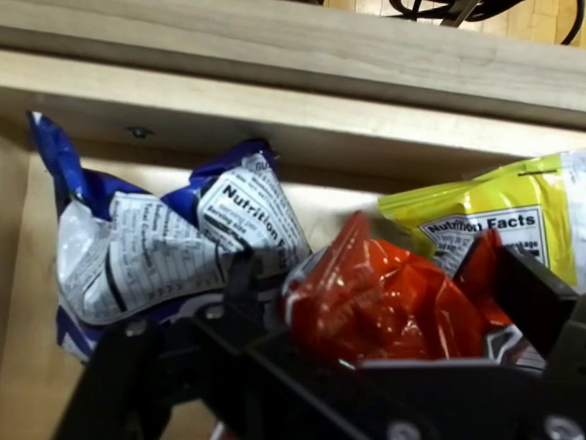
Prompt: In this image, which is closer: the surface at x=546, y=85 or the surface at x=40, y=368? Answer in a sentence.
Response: In this photo, of the surface at x=546, y=85 and the surface at x=40, y=368, the one closer to the camera is the surface at x=546, y=85.

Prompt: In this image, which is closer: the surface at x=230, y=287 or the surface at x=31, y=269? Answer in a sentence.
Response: In this photo, of the surface at x=230, y=287 and the surface at x=31, y=269, the one closer to the camera is the surface at x=230, y=287.

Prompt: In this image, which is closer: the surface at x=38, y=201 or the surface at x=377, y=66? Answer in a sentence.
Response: In this photo, of the surface at x=38, y=201 and the surface at x=377, y=66, the one closer to the camera is the surface at x=377, y=66.

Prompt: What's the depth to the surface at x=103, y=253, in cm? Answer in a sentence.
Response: Measured from the camera, the surface at x=103, y=253 is 14.0 cm away.

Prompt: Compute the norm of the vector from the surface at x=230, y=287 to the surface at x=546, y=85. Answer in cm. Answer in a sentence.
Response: The surface at x=546, y=85 lies at a distance from the surface at x=230, y=287 of about 11.4 cm.

